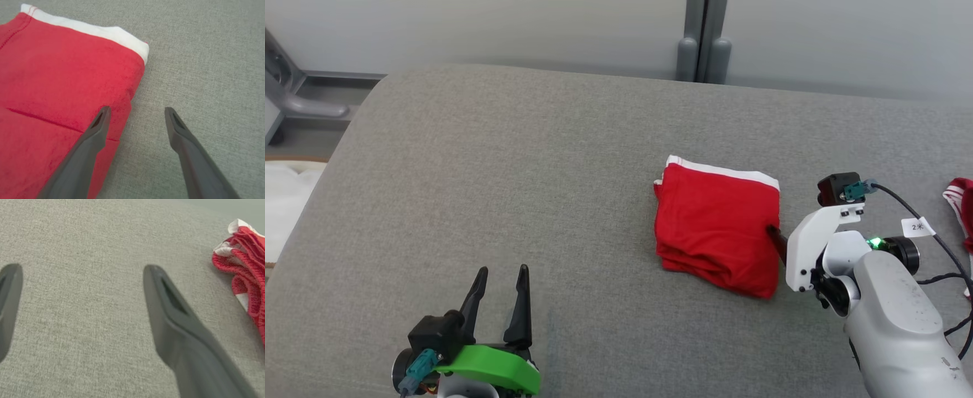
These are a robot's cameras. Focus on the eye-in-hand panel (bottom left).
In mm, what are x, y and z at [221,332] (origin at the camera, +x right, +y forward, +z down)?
(70, 260, 26)

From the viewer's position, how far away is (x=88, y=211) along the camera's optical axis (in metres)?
0.328

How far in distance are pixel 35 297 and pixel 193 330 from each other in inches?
6.40

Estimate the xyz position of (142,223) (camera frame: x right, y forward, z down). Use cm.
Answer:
(1.3, 34.6, -8.6)

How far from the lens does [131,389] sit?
0.653 ft

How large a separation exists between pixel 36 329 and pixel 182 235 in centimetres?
21.7

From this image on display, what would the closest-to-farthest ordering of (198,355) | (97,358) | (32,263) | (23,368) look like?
(198,355)
(23,368)
(97,358)
(32,263)

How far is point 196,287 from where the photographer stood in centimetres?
28.8

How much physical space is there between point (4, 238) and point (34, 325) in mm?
98

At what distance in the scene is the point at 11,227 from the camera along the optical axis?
0.264 meters

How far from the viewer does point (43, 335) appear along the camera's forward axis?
0.199 meters

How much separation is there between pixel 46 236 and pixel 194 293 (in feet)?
0.471

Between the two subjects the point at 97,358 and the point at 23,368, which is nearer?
the point at 23,368

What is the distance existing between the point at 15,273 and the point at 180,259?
0.241 meters

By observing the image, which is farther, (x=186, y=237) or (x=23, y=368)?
(x=186, y=237)

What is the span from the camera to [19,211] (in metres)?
0.285

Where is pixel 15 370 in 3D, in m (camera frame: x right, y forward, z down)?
(-0.070, 0.178, 0.044)

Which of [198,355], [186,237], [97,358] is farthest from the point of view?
[186,237]

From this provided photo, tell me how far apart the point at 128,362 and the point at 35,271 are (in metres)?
0.101

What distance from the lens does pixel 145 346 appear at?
0.734 ft

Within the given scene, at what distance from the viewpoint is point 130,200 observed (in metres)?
0.394

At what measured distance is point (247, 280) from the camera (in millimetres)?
279

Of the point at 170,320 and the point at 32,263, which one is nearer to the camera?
the point at 170,320
